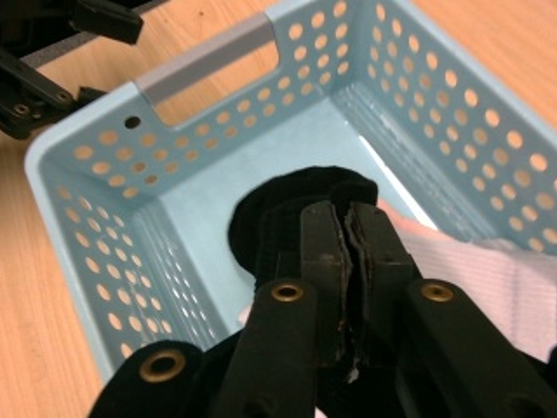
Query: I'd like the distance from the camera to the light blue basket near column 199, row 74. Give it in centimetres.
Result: 21.0 centimetres.
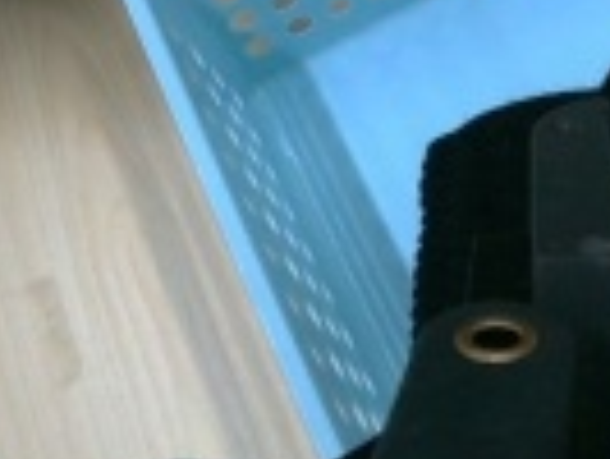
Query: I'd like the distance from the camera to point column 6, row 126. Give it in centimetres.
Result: 38.7 centimetres.
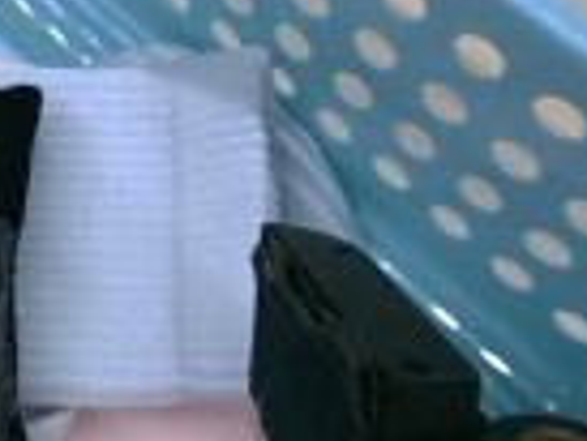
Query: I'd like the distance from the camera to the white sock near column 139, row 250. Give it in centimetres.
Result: 18.1 centimetres.
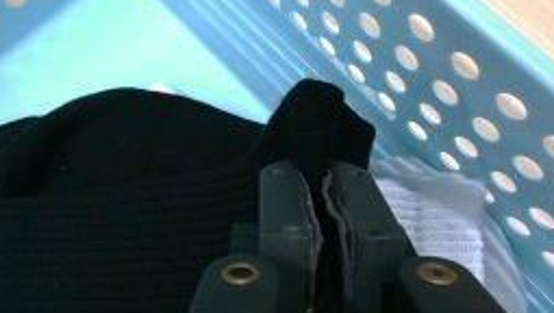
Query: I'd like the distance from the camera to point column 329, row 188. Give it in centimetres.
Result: 10.3 centimetres.
